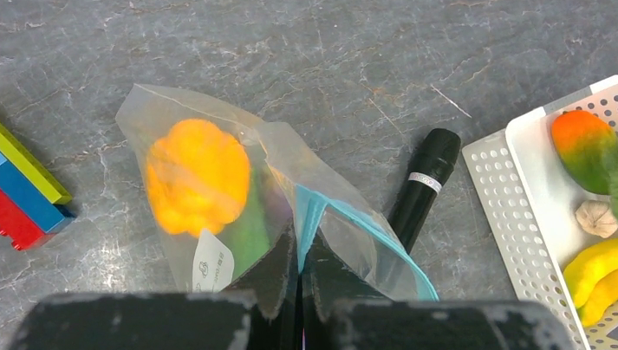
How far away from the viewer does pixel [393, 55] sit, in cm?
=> 45.3 cm.
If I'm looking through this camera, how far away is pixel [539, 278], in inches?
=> 16.8 in.
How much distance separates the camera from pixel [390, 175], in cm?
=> 43.5 cm.
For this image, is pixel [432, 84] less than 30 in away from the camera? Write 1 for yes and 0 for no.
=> 1
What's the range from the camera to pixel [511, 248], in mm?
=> 447 mm.
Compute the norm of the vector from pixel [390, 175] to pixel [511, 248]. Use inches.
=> 6.8 in.
